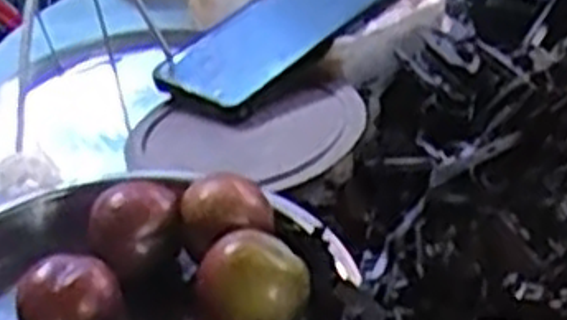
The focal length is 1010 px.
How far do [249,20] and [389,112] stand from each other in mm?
120

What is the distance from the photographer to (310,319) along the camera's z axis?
413mm

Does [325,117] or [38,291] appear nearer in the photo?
[38,291]

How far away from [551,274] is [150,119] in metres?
0.306

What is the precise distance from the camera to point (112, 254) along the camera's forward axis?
1.462 ft

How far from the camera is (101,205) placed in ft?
1.504

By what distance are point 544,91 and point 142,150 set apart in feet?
0.786

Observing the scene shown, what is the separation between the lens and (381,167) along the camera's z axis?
51.0 cm

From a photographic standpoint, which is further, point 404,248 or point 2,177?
point 2,177

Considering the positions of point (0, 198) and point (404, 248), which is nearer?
point (404, 248)

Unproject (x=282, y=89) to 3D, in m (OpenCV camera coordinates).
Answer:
(0.000, -0.040, 0.571)

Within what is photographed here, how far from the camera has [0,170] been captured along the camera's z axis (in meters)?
0.495

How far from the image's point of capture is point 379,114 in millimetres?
582

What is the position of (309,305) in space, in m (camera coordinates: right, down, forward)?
(0.011, 0.060, 0.417)

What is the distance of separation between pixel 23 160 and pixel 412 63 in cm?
22.1

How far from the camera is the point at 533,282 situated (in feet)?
1.125

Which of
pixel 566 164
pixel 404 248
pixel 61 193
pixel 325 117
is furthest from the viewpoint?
pixel 325 117

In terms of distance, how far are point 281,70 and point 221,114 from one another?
0.046 metres

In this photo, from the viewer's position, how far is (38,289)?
0.411m

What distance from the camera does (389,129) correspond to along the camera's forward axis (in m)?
0.568

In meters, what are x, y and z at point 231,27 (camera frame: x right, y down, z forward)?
(-0.033, -0.084, 0.637)

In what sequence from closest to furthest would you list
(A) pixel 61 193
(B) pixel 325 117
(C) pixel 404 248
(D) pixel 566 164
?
(D) pixel 566 164, (C) pixel 404 248, (A) pixel 61 193, (B) pixel 325 117

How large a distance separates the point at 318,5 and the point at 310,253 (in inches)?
8.98
